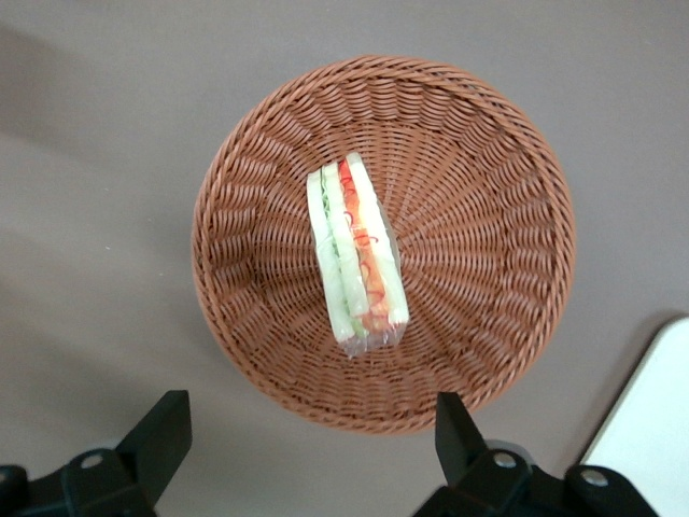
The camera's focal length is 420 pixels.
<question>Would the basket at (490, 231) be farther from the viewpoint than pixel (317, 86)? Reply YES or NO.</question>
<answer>YES</answer>
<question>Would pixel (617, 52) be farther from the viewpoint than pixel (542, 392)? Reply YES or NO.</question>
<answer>NO</answer>
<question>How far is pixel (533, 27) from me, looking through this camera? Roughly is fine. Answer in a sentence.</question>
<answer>It's roughly 34 centimetres from the lens.</answer>
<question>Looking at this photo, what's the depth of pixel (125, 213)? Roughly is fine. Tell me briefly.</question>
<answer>Somewhere near 37 centimetres.</answer>
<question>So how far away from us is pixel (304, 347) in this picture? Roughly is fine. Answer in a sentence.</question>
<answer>It's 38 centimetres away.</answer>
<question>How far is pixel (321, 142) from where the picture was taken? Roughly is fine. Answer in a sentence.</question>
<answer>Its depth is about 34 centimetres.</answer>
